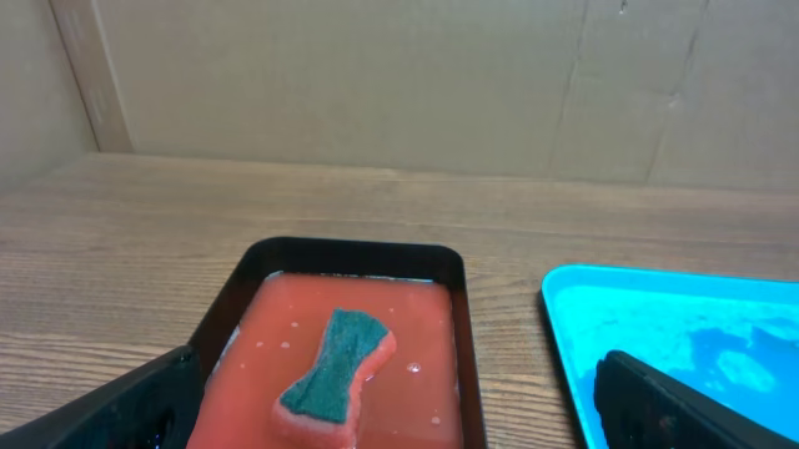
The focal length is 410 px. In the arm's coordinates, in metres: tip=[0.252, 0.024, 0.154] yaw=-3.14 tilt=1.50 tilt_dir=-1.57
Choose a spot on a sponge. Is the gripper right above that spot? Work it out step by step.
Sponge: pixel (337, 367)
Going straight down, the gripper lands: below the image
Offset right in the image ~ -0.035 m
Offset up in the image ~ 0.115 m
Image right, in the arm's axes = (cos(yaw), sin(yaw)) = (cos(-3.14), sin(-3.14)) = (-1.000, -0.002)
Image up, in the arm's axes = (-sin(yaw), cos(yaw)) = (0.002, -1.000)
Move = offset right * image right + offset up * image up = -0.035 * (-1.000, -0.002) + 0.115 * (0.002, -1.000) = (0.035, -0.115) m
Goal = tip + move = (0.252, 0.024) + (0.035, -0.115) = (0.287, -0.091) m
Distance to move = sqrt(0.035**2 + (-0.115)**2) = 0.120 m
Lined up (within 0.02 m)? 0.120 >= 0.02, so no
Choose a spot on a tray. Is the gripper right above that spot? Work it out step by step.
Tray: pixel (568, 293)
Going straight down, the gripper lands: below the image
Offset right in the image ~ 0.160 m
Offset up in the image ~ 0.225 m
Image right, in the arm's axes = (cos(yaw), sin(yaw)) = (cos(-3.14), sin(-3.14)) = (-1.000, -0.002)
Image up, in the arm's axes = (-sin(yaw), cos(yaw)) = (0.002, -1.000)
Move = offset right * image right + offset up * image up = 0.160 * (-1.000, -0.002) + 0.225 * (0.002, -1.000) = (-0.160, -0.225) m
Goal = tip + move = (0.252, 0.024) + (-0.160, -0.225) = (0.092, -0.201) m
Distance to move = sqrt((-0.160)**2 + (-0.225)**2) = 0.276 m
Lined up (within 0.02 m)? 0.276 >= 0.02, so no
